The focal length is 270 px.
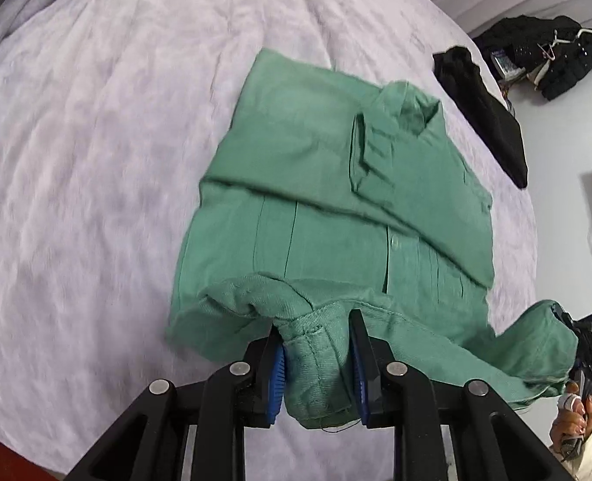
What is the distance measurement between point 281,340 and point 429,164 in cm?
36.9

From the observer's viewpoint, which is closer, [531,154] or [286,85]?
[286,85]

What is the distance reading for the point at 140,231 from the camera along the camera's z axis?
197mm

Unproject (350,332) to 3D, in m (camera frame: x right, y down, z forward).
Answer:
(0.021, 0.035, 0.098)

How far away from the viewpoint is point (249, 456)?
0.629 feet

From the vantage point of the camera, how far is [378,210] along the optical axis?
0.299 m

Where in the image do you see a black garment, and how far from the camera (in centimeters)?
(482, 112), 48.8 centimeters

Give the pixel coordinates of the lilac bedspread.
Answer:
(99,169)

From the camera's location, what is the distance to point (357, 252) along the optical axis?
0.275 meters

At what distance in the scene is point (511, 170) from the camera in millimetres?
545

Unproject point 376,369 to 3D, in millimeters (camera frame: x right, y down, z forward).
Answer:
(24, 39, 72)

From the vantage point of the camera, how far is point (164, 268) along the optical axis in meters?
0.200

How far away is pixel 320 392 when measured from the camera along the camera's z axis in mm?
86

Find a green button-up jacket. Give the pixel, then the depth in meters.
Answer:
[339,195], 0.277 meters

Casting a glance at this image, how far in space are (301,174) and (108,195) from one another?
184mm

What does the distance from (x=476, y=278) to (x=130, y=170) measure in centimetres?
49.2

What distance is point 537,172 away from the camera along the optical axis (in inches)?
41.97

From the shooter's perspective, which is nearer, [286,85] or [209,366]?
[209,366]

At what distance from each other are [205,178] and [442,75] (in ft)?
1.956

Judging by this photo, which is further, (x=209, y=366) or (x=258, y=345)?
(x=209, y=366)
